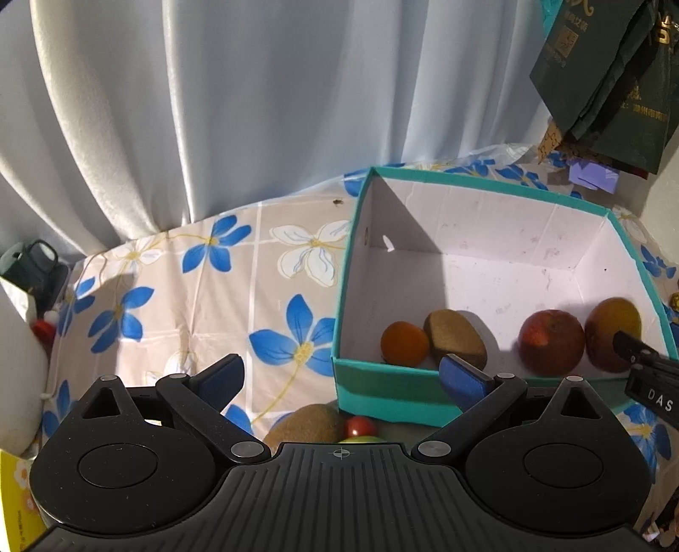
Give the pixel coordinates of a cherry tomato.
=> [359, 427]
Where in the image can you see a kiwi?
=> [306, 425]
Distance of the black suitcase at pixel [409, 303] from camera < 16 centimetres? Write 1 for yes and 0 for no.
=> black suitcase not visible
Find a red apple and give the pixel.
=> [552, 344]
